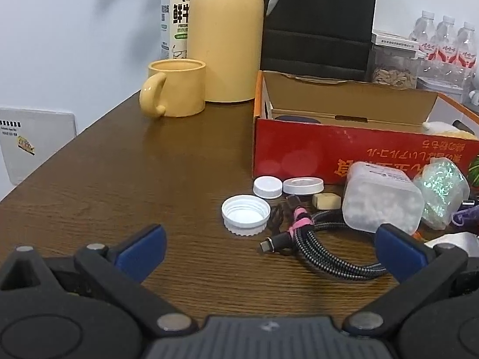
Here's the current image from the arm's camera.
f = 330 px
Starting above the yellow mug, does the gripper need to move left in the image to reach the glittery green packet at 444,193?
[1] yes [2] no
2

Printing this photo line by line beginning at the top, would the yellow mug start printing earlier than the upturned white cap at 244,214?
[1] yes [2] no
1

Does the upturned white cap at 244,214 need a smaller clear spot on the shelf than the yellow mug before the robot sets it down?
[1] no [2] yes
2

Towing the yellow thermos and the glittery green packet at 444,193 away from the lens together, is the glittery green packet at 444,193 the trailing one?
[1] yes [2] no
1

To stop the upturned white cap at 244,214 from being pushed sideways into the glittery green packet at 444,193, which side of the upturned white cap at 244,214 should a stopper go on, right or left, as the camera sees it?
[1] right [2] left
1

